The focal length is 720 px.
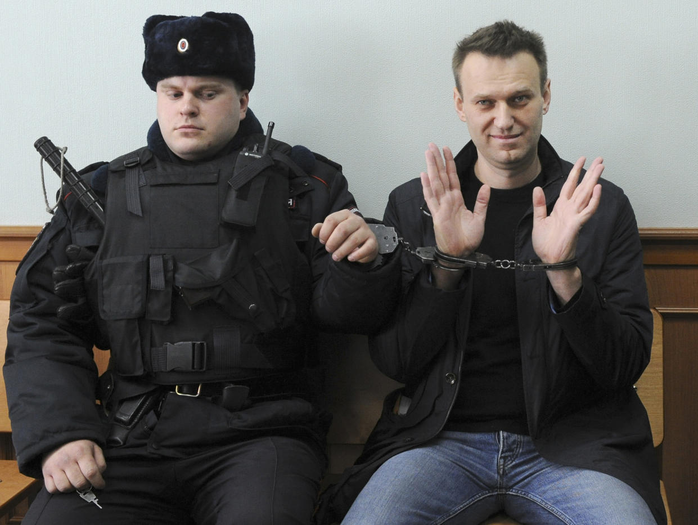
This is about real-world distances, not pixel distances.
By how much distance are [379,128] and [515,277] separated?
662mm

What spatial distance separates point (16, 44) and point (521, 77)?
1.52 metres

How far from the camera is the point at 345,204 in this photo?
1951 mm

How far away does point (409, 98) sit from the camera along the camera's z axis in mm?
2125

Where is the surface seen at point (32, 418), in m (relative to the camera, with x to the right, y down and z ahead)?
(-0.74, 0.37, 1.69)

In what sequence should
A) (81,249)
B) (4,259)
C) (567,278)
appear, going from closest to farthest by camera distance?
(567,278) → (81,249) → (4,259)

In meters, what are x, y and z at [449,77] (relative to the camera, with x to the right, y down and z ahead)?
(0.29, -0.54, 2.11)

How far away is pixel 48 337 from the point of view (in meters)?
1.81

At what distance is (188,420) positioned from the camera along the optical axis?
1.73m

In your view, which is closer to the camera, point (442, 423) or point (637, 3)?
point (442, 423)

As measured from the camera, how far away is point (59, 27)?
2.20m

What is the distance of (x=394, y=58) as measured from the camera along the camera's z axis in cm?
211

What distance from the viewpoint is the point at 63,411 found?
1.70m

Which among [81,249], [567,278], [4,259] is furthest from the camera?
[4,259]

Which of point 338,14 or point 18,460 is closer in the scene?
point 18,460

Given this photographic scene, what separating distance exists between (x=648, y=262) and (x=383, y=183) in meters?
0.80

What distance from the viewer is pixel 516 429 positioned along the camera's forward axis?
1.72 m

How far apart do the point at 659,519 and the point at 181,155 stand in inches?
55.6

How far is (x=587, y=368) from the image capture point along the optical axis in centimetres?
166

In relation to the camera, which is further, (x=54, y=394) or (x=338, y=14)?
(x=338, y=14)

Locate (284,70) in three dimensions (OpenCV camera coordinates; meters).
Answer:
(-0.19, -0.57, 2.16)

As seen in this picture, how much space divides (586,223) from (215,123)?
953 millimetres

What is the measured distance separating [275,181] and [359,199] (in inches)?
15.8
